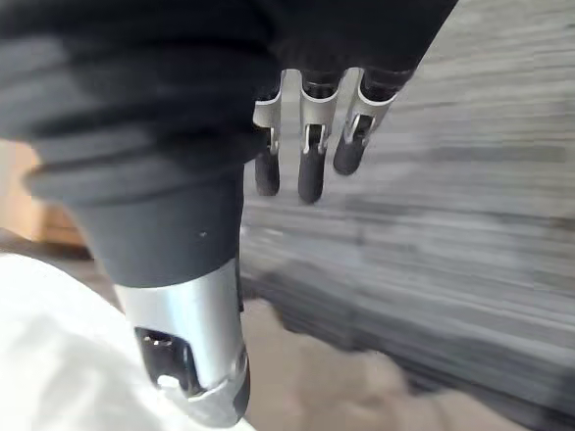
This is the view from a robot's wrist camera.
- Please tell me the depth of pixel x=569, y=346 as seen from the camera.
- Approx. 47.9 cm.
- Please report the distance between the lens and pixel x=424, y=305.
- Approx. 58.1 cm.
- distance from camera to pixel x=432, y=316?
- Approx. 57.1 cm.
- Could you check if pixel x=375, y=220 is closer to the camera than 120 cm?
- Yep.
- Is pixel x=330, y=59 farther from the camera than pixel x=231, y=70, or is it the other way around?
- Pixel x=330, y=59.
- What's the camera depth reading for pixel x=444, y=334?
- Approx. 55.7 cm.
- how far away is pixel x=231, y=70 from pixel x=330, y=59
- Approx. 4.0 cm.
